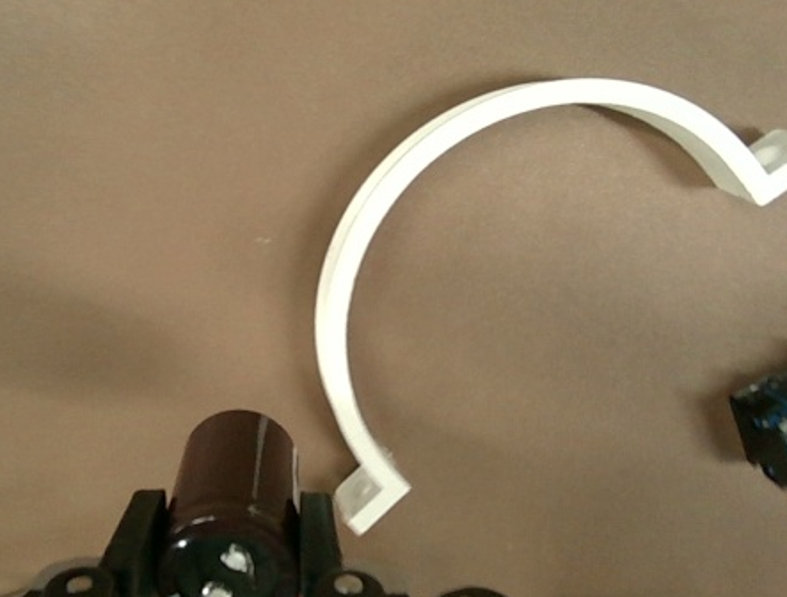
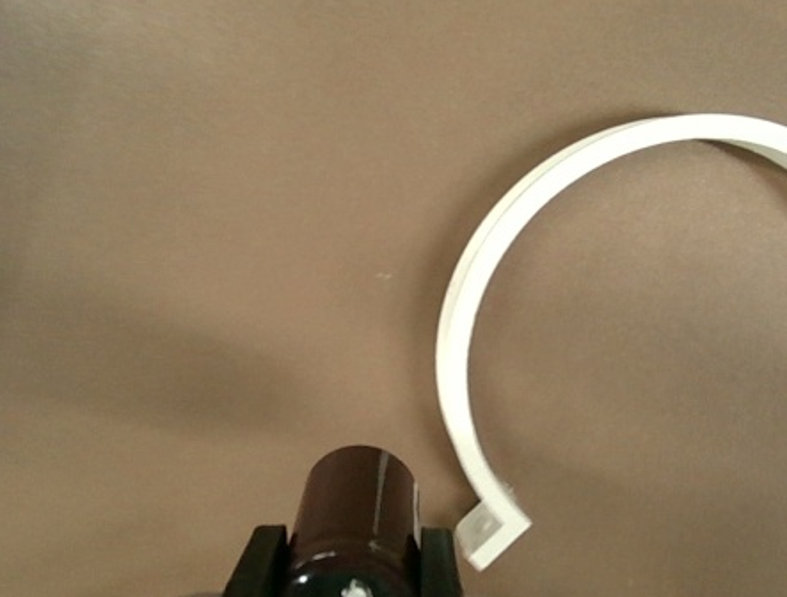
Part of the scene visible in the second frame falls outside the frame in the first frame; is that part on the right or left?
Left
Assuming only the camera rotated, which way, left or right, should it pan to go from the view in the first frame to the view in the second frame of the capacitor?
Left
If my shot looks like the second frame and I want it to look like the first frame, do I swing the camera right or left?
Right
